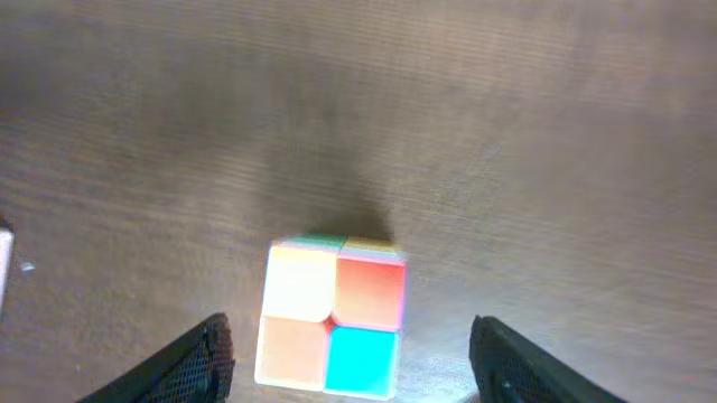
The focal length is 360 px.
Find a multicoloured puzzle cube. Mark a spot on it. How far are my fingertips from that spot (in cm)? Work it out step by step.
Where the fingertips would meet: at (354, 333), depth ≈ 9.5 cm
Multicoloured puzzle cube: at (332, 309), depth ≈ 13.0 cm
Forward = object depth − fingertip depth = 13.0 − 9.5 = 3.5 cm
Right of the fingertips ≈ -0.8 cm
Down from the fingertips ≈ 0.4 cm
Straight-line distance = √(forward² + right² + down²) = √(3.5² + (-0.8)² + 0.4²) = 3.6 cm
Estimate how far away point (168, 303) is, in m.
0.18
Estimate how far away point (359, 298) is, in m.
0.13
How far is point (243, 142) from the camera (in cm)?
18.3
